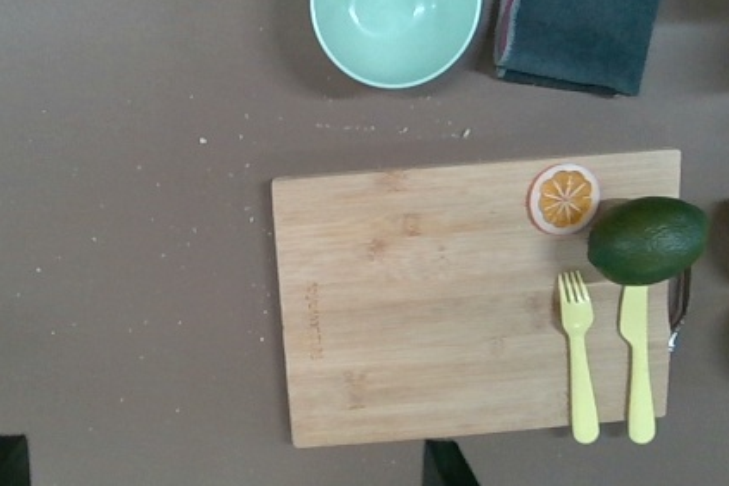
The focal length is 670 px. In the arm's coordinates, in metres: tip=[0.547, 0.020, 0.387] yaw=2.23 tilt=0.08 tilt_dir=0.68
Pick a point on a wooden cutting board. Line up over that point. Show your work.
Wooden cutting board: at (423, 331)
Going straight down, the gripper lands at: (257, 194)
Gap right in the image ≈ 0.137 m
Gap up in the image ≈ -0.116 m
Image right, in the arm's axes = (cos(yaw), sin(yaw)) = (cos(2.23), sin(2.23)) = (-0.612, 0.790)
Image up, in the arm's axes = (-sin(yaw), cos(yaw)) = (-0.790, -0.612)
Move = gap right × image right + gap up × image up = 0.137 × (-0.612, 0.790) + (-0.116) × (-0.790, -0.612) = (0.008, 0.179) m
New position = tip + move = (0.547, 0.020) + (0.008, 0.179) = (0.555, 0.199) m
Distance to move = √(0.008² + 0.179²) = 0.179 m
Lined up before moving (within 0.02 m)? 0.179 ≥ 0.02, so no
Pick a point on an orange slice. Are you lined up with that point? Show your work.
Orange slice: at (566, 193)
Going straight down, the gripper lands at: (257, 194)
Gap right in the image ≈ 0.247 m
Gap up in the image ≈ 0.001 m
Image right, in the arm's axes = (cos(yaw), sin(yaw)) = (cos(2.23), sin(2.23)) = (-0.612, 0.790)
Image up, in the arm's axes = (-sin(yaw), cos(yaw)) = (-0.790, -0.612)
Move = gap right × image right + gap up × image up = 0.247 × (-0.612, 0.790) + 0.001 × (-0.790, -0.612) = (-0.152, 0.195) m
New position = tip + move = (0.547, 0.020) + (-0.152, 0.195) = (0.395, 0.215) m
Distance to move = √((-0.152)² + 0.195²) = 0.247 m
Lined up (within 0.02 m)? 0.247 ≥ 0.02, so no
